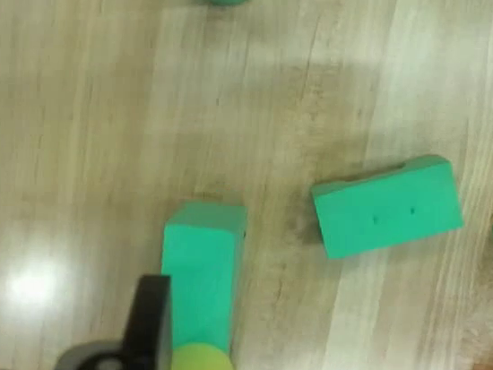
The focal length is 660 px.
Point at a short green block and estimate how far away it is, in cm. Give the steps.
Pixel: (392, 208)
Edge pixels: (319, 223), (455, 189)
Span in pixels = √((455 - 319)² + (223 - 189)²) = 140 px
True span ≈ 7.4 cm
Depth = focal length · true span / span in pixels = 660 · 7.4 / 140 = 34.9 cm
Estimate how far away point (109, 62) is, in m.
0.398
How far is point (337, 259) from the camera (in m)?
0.405
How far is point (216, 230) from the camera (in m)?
0.330
